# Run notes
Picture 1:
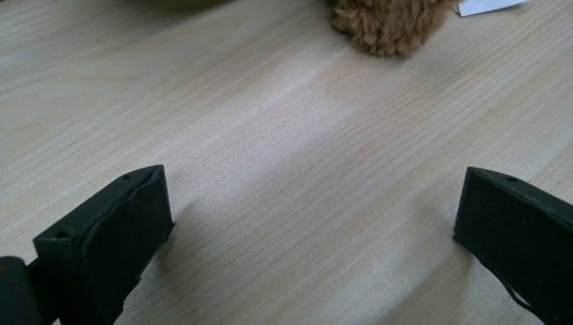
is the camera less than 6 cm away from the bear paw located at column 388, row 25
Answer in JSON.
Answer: {"value": false}
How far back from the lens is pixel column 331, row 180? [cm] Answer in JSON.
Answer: {"value_cm": 10.5}
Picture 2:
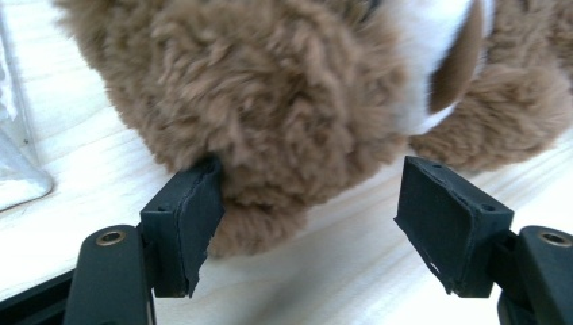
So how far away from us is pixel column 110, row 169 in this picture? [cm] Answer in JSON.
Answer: {"value_cm": 14.5}
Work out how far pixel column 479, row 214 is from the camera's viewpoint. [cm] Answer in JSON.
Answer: {"value_cm": 6.7}
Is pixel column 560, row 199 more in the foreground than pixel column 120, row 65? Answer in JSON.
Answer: {"value": false}
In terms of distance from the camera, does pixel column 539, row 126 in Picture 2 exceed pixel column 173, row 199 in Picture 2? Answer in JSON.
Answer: {"value": true}
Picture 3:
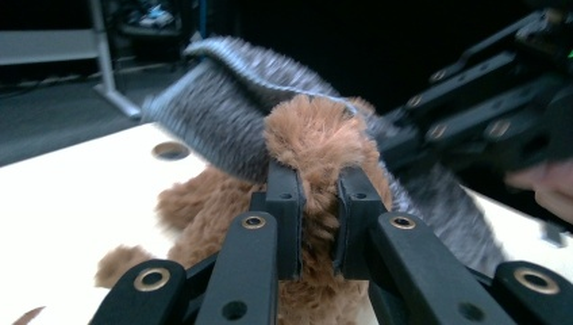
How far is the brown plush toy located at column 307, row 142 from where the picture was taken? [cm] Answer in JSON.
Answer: {"value_cm": 9.6}
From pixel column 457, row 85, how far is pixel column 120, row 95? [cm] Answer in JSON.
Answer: {"value_cm": 209.5}
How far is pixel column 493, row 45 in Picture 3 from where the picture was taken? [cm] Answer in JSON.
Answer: {"value_cm": 15.1}
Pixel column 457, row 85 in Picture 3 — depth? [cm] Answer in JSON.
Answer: {"value_cm": 14.7}
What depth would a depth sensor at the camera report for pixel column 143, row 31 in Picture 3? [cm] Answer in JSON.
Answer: {"value_cm": 210.3}
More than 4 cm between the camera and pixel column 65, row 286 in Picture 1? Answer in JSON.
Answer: {"value": true}
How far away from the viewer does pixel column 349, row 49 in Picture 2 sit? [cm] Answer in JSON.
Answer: {"value_cm": 9.0}
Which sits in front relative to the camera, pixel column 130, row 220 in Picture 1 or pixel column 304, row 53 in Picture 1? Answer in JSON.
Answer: {"value": "pixel column 130, row 220 in Picture 1"}
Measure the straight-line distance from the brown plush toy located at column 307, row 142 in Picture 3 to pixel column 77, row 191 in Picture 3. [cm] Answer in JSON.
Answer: {"value_cm": 31.4}
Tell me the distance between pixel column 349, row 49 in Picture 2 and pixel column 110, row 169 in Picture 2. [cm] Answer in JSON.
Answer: {"value_cm": 12.7}
